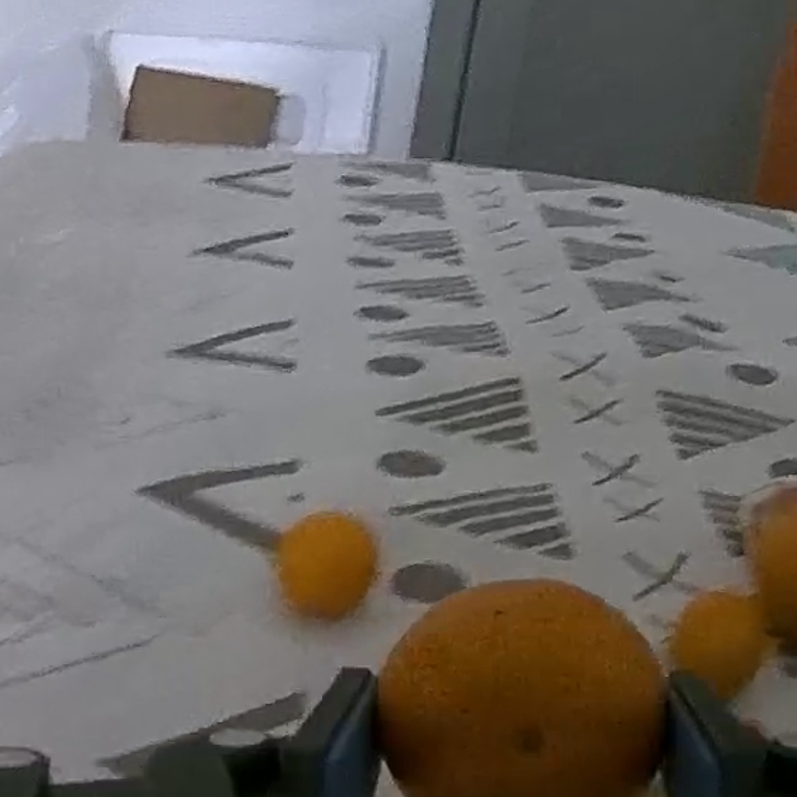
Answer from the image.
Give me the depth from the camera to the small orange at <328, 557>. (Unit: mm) 241 millimetres
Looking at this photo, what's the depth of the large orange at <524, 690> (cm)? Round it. 14 centimetres
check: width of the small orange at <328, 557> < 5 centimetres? yes
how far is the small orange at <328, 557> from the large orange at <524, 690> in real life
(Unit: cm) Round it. 11 centimetres
